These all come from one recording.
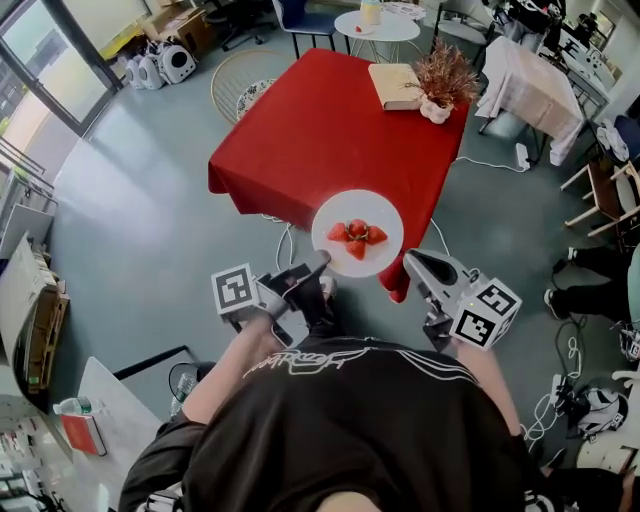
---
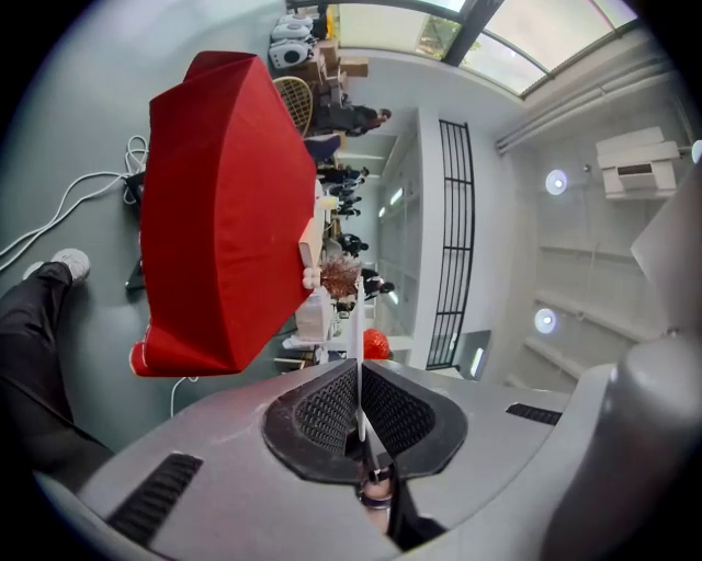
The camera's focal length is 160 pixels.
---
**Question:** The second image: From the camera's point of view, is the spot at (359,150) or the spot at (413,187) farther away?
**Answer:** the spot at (359,150)

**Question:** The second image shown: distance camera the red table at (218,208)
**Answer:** 0.7 feet

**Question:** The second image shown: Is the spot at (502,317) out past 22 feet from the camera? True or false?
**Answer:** false

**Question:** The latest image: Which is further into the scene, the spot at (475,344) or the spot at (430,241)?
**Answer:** the spot at (475,344)

